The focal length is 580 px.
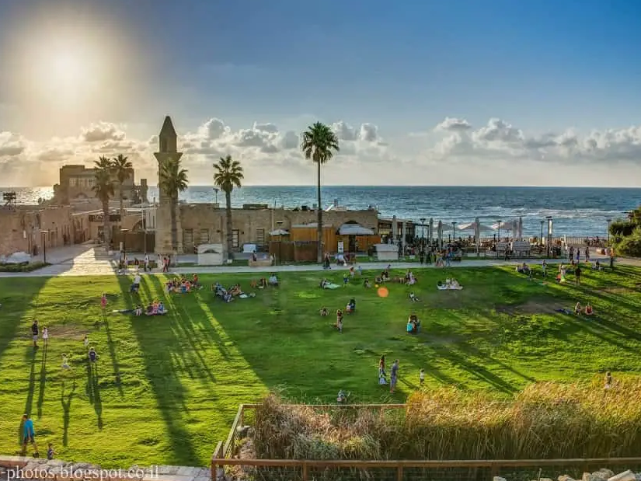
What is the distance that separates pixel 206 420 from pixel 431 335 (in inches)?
525

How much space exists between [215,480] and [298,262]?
112 ft

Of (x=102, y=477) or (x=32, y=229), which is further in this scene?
(x=32, y=229)

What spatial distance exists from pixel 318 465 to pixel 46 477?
6.16 meters

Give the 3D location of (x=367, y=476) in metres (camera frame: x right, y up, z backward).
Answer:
(1.06, -5.38, -13.35)

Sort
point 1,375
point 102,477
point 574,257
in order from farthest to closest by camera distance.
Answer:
point 574,257
point 1,375
point 102,477

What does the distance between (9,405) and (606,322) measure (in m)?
27.1

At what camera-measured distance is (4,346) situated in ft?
82.8

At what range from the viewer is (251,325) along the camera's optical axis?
29.0 m

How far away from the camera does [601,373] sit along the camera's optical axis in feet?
75.3

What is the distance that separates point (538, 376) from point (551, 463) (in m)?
9.97

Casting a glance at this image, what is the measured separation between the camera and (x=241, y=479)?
13605 millimetres

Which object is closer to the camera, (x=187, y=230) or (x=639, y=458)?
(x=639, y=458)

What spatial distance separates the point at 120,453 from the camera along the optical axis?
15659mm

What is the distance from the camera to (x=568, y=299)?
110ft

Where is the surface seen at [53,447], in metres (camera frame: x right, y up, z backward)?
(-7.34, -5.71, -15.91)

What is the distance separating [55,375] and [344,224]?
108 ft

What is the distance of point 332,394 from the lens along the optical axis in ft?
66.3

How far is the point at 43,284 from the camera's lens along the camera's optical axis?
121ft

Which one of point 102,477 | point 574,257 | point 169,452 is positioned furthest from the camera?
point 574,257

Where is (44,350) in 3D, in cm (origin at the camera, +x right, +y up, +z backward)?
(-1187, -471, -2483)

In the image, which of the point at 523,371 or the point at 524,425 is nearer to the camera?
the point at 524,425

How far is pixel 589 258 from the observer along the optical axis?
150 ft
